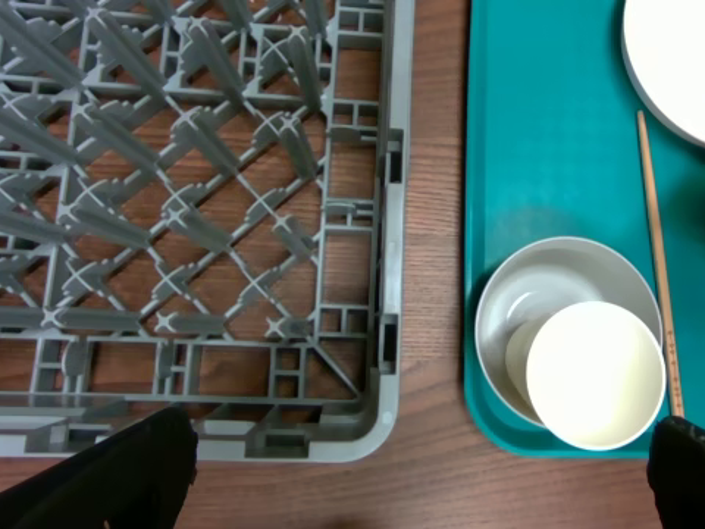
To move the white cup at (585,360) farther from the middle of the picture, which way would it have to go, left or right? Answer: right
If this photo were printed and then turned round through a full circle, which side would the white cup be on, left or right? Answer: right
